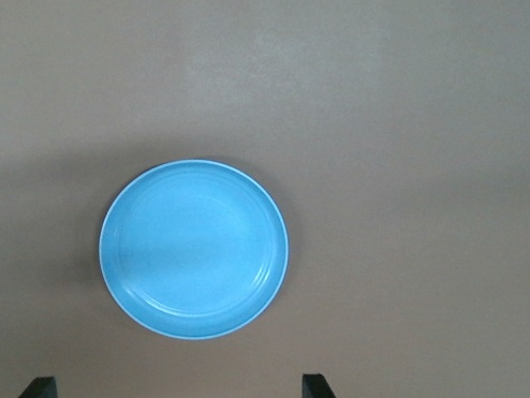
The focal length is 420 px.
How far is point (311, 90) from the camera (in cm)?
42.0
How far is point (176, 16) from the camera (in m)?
0.398
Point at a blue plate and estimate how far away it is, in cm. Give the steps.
Location: (195, 249)
Endpoints: (100, 249), (288, 249)
Apparent span = 288 − 100 = 188 px
Actual span ≈ 19.7 cm
Distance from the camera = focal length × actual span / apparent span = 420 × 19.7 / 188 = 44.0 cm
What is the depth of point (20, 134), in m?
0.421
